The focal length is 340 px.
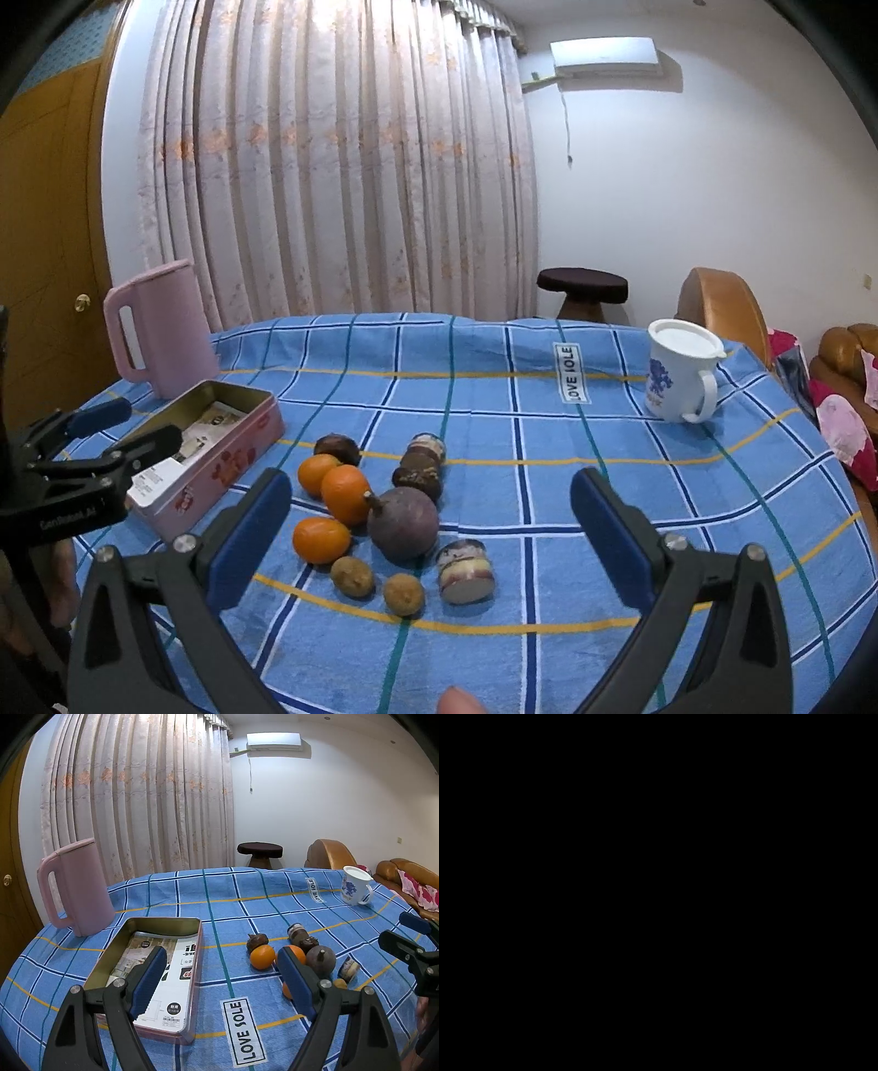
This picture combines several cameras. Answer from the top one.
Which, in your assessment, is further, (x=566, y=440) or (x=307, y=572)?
(x=566, y=440)

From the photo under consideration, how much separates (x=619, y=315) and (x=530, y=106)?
1.786 meters

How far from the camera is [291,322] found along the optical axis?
543 millimetres

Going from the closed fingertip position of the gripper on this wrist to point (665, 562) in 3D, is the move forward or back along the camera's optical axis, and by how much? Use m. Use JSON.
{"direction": "back", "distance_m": 0.073}

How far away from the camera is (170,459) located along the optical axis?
305 millimetres

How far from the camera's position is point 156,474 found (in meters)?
0.282

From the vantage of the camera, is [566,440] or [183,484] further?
[566,440]

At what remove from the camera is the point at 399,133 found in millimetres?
1295

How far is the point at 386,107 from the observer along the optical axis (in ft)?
3.721

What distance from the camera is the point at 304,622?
0.161 meters

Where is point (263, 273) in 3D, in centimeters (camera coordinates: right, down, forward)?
(-60.6, -37.6, 108.4)

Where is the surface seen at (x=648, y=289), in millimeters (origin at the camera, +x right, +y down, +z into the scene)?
(1649, -651, 2069)

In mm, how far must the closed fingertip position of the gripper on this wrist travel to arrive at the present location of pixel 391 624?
123

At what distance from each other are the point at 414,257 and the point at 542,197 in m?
1.391

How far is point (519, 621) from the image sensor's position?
158 millimetres

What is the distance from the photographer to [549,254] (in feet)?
7.916

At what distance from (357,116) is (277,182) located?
1.574ft

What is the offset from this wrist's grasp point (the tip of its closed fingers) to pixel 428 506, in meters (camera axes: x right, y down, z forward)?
(-0.001, 0.050, 0.084)

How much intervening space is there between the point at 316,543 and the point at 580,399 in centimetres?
33.0

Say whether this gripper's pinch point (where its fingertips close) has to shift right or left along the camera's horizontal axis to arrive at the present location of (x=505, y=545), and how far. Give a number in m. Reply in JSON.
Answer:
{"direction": "right", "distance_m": 0.053}

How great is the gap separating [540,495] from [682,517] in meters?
0.130

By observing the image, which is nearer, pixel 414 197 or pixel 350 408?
pixel 350 408

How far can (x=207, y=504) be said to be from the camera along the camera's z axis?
24.7 cm

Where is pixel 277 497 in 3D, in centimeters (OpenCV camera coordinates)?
(-4.9, 3.9, 9.6)

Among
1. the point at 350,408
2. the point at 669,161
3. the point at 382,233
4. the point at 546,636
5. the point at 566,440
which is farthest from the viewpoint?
the point at 669,161

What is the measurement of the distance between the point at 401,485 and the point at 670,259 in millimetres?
2584

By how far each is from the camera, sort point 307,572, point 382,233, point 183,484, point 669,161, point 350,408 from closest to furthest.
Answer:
point 307,572, point 183,484, point 350,408, point 382,233, point 669,161
